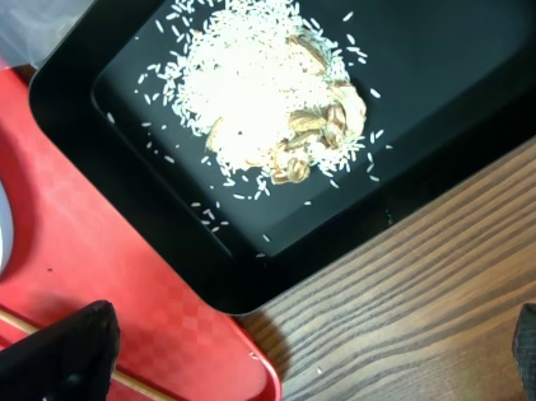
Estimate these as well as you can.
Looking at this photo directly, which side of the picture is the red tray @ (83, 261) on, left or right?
Left

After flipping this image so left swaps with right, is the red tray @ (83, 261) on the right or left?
Right

